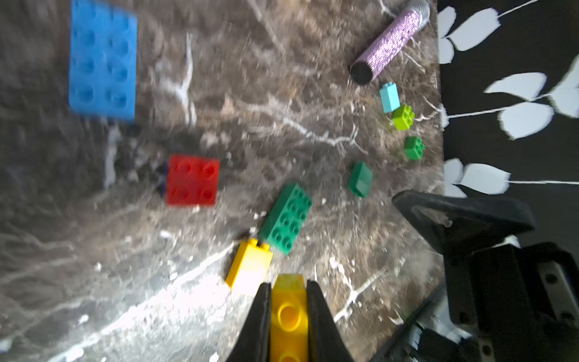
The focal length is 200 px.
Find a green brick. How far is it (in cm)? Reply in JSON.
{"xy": [286, 219], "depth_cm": 21.2}
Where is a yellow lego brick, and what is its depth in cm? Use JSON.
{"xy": [252, 260], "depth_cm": 19.3}
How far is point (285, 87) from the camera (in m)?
0.24
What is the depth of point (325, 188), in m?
0.28
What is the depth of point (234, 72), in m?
0.20
